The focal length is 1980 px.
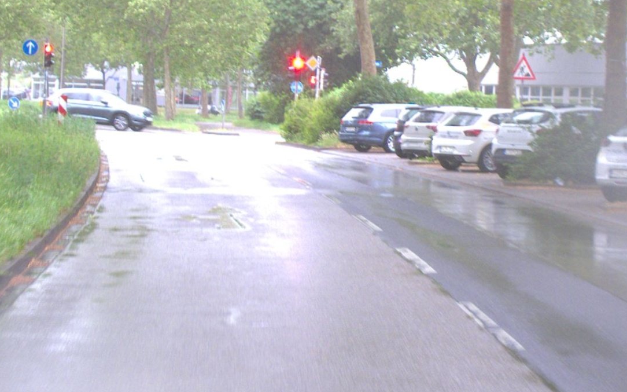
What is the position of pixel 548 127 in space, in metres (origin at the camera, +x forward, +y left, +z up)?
(39.23, -4.66, 1.35)

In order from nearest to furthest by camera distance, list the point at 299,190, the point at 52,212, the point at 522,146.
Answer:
the point at 52,212
the point at 299,190
the point at 522,146

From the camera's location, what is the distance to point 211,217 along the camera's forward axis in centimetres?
2329

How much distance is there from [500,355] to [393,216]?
11.8 meters

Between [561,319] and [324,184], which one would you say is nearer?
[561,319]

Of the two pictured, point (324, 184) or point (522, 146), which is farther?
point (522, 146)

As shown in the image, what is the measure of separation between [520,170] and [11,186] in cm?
1725

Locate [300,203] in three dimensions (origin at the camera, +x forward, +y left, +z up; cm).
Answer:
(2583, 17, -10)

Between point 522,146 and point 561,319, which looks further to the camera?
point 522,146

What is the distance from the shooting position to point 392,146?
50156mm

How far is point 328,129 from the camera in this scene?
2486 inches

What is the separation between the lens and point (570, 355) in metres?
11.9

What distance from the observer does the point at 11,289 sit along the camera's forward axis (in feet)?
48.9

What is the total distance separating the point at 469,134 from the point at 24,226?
28.4 metres

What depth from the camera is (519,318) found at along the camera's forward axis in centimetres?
1386

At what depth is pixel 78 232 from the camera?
20.7 metres

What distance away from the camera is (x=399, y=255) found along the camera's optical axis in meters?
18.7

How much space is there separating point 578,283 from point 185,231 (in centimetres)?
589

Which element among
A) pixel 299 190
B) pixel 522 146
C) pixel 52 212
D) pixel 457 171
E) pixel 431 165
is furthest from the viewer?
pixel 431 165

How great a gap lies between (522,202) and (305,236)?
63.3 feet

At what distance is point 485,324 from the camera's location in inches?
541

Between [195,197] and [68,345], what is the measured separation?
14415mm

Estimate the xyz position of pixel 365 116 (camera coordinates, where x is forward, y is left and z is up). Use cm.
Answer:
(5939, -158, 236)
